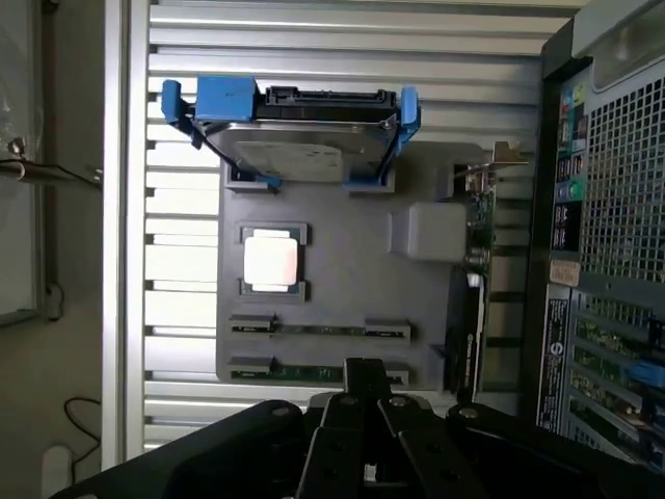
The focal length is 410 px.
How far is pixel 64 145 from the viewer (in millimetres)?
1211

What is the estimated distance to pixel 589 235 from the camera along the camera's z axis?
27.5cm

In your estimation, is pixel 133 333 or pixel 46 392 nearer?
pixel 133 333

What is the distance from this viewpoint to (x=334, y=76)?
342 millimetres

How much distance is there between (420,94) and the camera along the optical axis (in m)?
0.340

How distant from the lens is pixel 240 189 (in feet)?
1.030

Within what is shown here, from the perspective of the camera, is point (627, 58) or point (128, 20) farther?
point (128, 20)

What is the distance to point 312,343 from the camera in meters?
0.343

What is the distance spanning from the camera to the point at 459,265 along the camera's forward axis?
0.289 meters

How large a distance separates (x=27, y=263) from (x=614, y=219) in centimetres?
131.3

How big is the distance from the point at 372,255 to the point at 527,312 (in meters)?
0.134

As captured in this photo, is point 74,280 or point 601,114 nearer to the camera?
point 601,114

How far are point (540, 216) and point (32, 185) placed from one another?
4.160 feet

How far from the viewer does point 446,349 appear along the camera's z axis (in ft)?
1.013

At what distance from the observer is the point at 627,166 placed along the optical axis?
243mm

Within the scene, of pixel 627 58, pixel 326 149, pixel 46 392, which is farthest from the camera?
pixel 46 392

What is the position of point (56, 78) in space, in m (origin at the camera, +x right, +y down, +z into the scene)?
(-0.818, -0.523, 1.202)

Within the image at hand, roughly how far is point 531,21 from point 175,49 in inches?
11.82

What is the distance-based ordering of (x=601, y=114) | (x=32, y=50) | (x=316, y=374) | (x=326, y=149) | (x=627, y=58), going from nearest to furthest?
(x=326, y=149) → (x=627, y=58) → (x=601, y=114) → (x=316, y=374) → (x=32, y=50)

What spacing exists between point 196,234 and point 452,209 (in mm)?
229

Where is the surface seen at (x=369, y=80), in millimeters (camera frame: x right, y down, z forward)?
(32, -145, 341)

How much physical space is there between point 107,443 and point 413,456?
0.367 meters

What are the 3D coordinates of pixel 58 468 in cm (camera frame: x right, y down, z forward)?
(-83.9, 65.8, 124.3)
